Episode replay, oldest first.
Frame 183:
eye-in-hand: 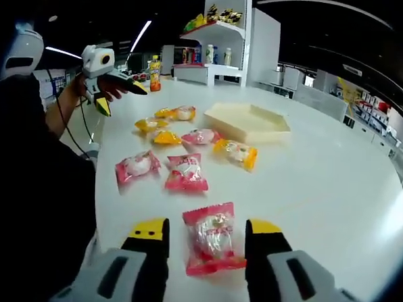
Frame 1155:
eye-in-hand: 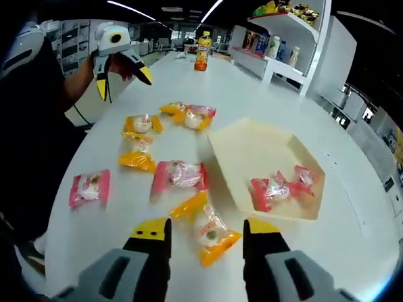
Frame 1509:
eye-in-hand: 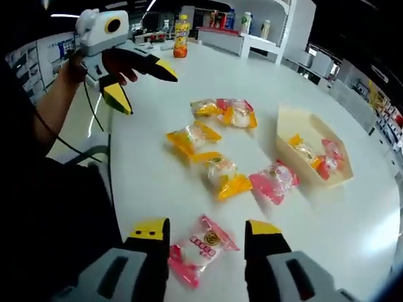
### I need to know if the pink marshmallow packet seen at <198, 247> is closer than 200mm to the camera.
Yep

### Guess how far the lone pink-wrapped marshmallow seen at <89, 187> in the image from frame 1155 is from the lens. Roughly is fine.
Approximately 126mm

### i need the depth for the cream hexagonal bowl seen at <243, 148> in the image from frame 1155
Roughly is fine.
Approximately 238mm

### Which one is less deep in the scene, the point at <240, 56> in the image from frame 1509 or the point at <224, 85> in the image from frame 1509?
The point at <224, 85> in the image from frame 1509

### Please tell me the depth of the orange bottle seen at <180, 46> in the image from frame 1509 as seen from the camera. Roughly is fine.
Approximately 509mm

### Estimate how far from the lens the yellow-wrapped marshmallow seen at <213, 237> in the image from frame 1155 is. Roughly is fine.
Approximately 118mm

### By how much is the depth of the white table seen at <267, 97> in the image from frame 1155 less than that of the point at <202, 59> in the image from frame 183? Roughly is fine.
561mm

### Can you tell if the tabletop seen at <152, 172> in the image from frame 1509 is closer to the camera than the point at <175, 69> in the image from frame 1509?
Yep

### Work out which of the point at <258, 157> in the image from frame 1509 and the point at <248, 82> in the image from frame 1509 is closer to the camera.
The point at <258, 157> in the image from frame 1509

